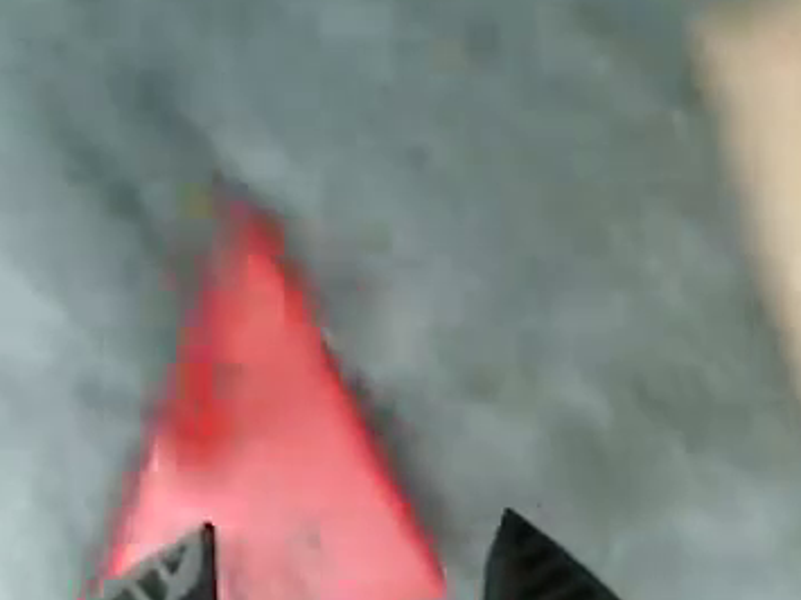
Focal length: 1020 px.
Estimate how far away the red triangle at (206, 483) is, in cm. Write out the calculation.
Physical size ≈ 3.8 cm
Opposite edges: (112, 530), (360, 409)
Apparent size = √((360 - 112)² + (530 - 409)²) = 276 px
Depth = focal length × physical size / apparent size = 1020 × 3.8 / 276 = 14.0 cm
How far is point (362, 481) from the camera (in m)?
0.137
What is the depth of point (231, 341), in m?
0.121
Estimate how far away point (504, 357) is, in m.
0.124
